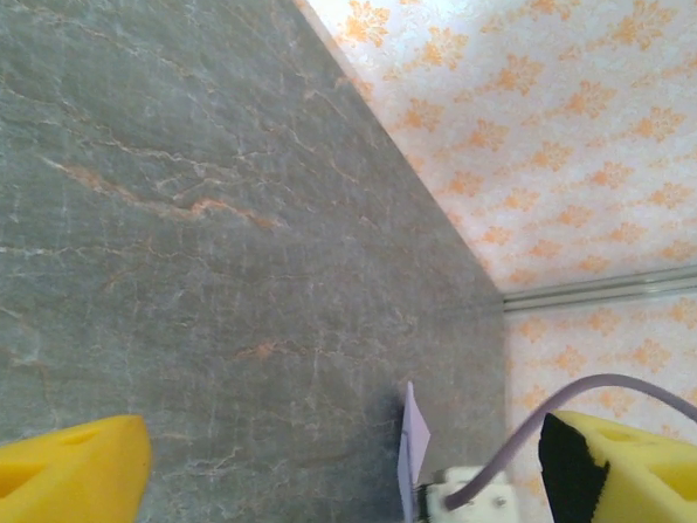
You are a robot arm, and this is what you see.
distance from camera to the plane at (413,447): 45.2 cm
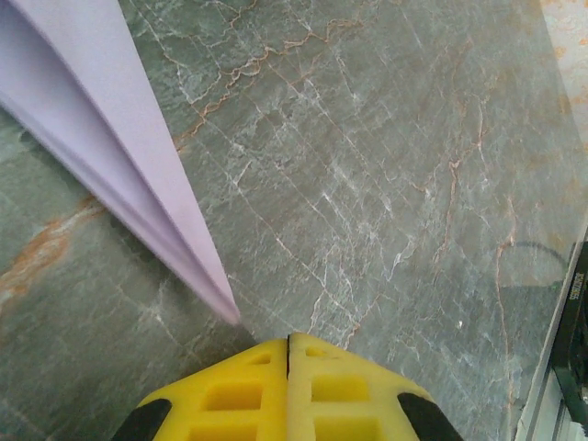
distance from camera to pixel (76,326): 7.0 cm
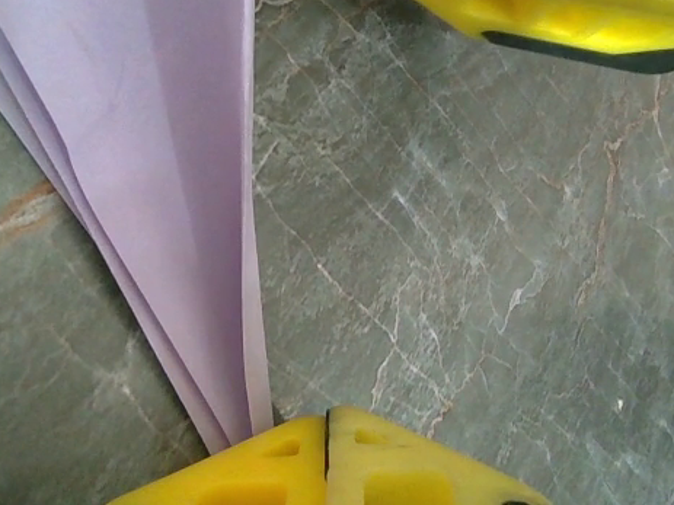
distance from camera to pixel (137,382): 8.3 cm
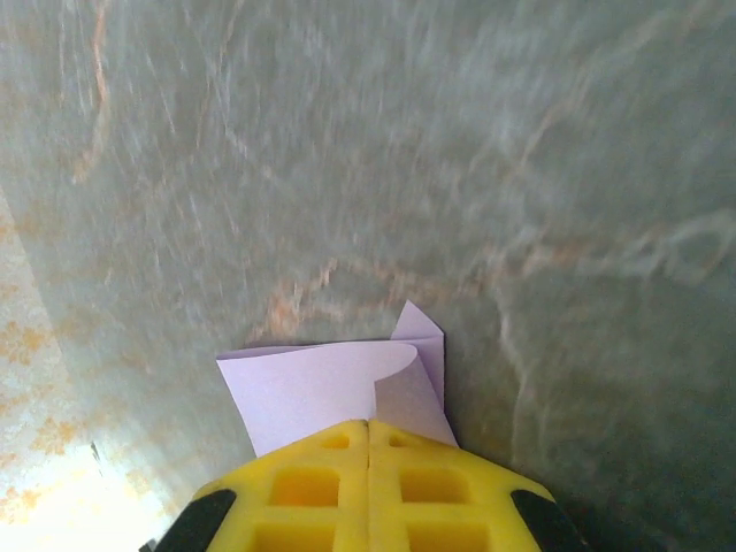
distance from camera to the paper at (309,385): 10.4 cm
